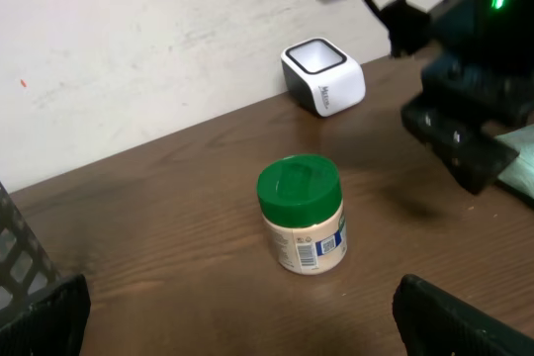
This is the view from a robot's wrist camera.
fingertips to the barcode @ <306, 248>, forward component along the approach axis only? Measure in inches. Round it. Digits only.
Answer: 5
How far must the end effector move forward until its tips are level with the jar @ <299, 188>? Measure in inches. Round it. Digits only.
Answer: 6
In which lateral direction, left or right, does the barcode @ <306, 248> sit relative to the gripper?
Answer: right
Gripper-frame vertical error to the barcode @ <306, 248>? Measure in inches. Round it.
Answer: 4 down
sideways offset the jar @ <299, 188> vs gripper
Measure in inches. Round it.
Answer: 2 to the right
